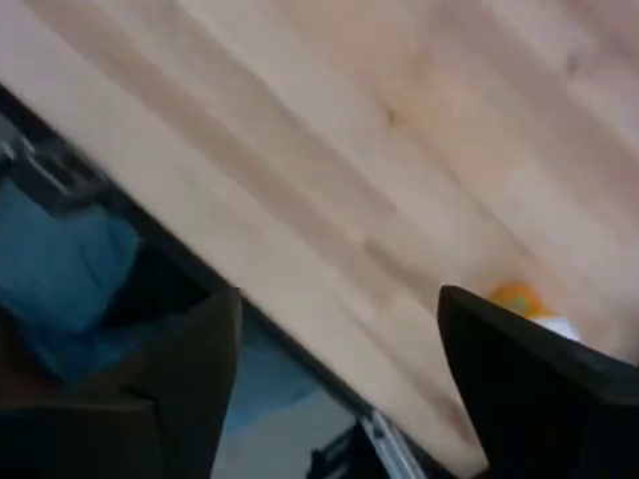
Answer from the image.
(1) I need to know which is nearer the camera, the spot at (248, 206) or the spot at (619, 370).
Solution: spot at (619, 370)
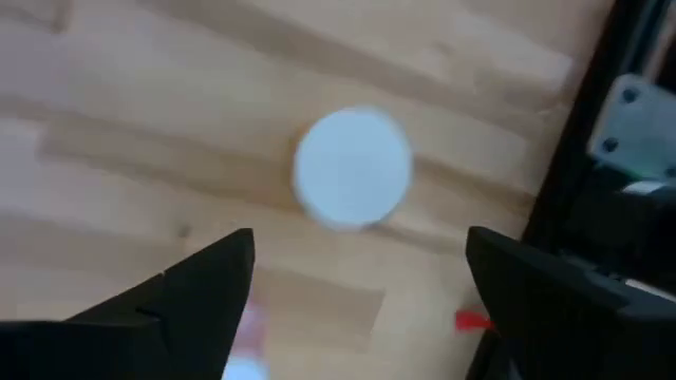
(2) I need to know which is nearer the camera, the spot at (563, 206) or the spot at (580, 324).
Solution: spot at (580, 324)
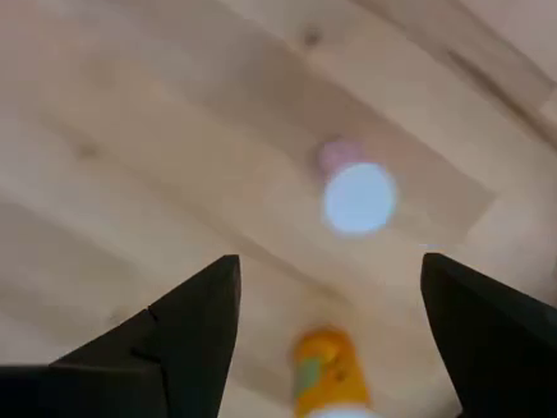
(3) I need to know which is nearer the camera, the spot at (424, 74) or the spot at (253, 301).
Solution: spot at (424, 74)
